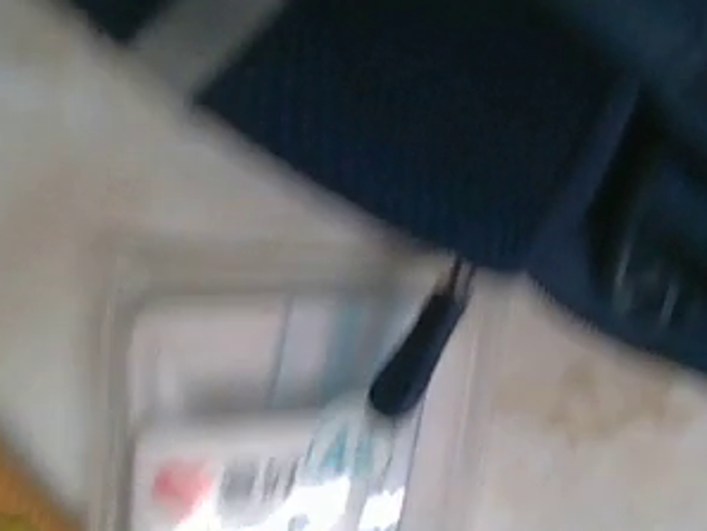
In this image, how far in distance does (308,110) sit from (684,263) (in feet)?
0.271

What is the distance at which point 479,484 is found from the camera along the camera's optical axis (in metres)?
0.216

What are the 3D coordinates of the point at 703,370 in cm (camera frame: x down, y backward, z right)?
(2.2, -19.3, 7.3)

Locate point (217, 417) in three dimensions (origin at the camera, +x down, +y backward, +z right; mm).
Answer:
(29, -180, -25)

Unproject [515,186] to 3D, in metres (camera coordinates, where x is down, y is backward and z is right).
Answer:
(-0.013, -0.155, 0.027)

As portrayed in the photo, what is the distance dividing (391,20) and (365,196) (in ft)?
0.089

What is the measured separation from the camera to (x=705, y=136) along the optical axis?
0.165 metres

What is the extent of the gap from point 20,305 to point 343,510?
0.252 feet

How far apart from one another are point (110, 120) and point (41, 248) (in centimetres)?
2.5

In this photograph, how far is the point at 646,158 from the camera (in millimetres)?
167

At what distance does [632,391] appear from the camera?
0.229 meters

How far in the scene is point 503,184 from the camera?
0.154 m

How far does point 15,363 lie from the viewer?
0.548ft

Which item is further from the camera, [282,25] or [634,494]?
[634,494]

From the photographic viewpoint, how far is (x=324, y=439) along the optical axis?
189 millimetres

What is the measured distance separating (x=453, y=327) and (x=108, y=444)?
0.225 ft

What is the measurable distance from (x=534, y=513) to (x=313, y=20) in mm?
140

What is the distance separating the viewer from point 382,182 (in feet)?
0.475

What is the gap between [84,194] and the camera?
0.165 m

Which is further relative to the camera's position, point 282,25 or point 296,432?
point 296,432
